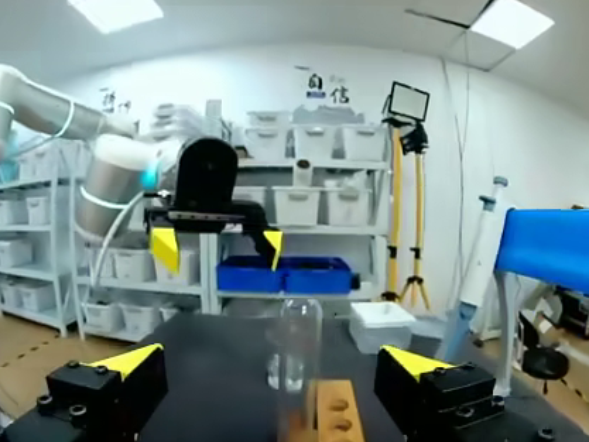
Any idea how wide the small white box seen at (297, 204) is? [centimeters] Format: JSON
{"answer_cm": 25.3}

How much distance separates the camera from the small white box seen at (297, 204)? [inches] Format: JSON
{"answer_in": 69.1}

